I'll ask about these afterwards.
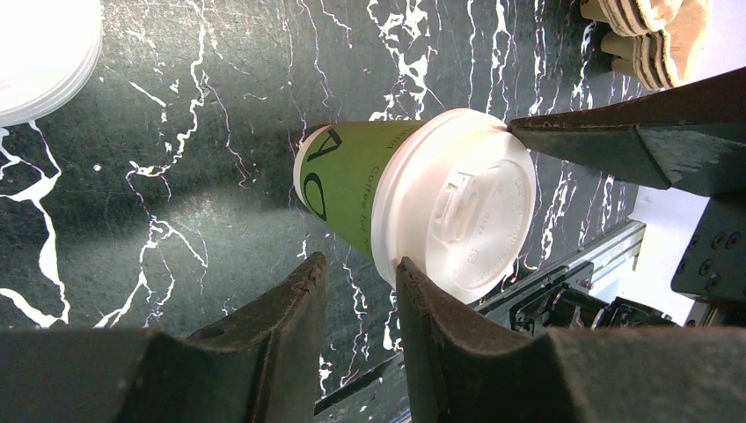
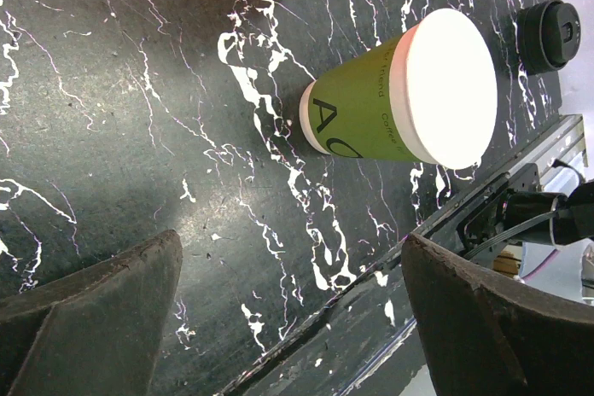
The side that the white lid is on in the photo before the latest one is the left.
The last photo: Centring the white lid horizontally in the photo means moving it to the left.
